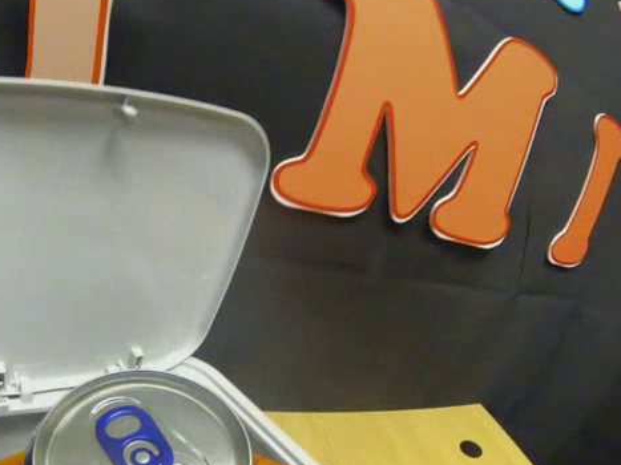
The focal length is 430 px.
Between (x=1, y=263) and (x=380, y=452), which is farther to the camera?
(x=380, y=452)

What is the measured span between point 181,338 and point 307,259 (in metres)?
0.232

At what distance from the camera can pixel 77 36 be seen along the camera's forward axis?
28.5 cm

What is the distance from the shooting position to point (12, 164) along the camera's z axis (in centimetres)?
15.1

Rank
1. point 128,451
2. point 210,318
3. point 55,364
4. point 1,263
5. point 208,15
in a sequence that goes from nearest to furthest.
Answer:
1. point 128,451
2. point 1,263
3. point 55,364
4. point 210,318
5. point 208,15

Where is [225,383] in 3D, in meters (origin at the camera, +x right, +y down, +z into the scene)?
(-0.056, 0.126, 0.293)

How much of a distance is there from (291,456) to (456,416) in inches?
29.43

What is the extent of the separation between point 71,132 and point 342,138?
30.8cm

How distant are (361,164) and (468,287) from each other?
0.309 metres

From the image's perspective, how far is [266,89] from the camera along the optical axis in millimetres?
388

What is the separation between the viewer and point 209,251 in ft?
0.878

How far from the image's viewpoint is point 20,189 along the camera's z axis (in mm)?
160

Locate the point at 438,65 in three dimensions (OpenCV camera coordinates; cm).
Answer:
(16.0, -20.2, 43.2)

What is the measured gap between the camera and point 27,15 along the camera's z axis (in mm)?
277

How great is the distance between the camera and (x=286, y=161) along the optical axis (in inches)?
16.82

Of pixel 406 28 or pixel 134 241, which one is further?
pixel 406 28

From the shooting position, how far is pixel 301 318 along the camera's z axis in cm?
54.8

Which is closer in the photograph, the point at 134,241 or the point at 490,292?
the point at 134,241

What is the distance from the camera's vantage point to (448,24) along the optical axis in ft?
1.381

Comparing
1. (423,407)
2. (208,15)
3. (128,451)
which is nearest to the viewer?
(128,451)

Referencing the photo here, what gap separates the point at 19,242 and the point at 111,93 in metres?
0.095

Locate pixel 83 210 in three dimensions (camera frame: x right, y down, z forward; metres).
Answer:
(-0.112, -0.014, 0.190)

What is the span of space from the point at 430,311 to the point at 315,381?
0.213 metres
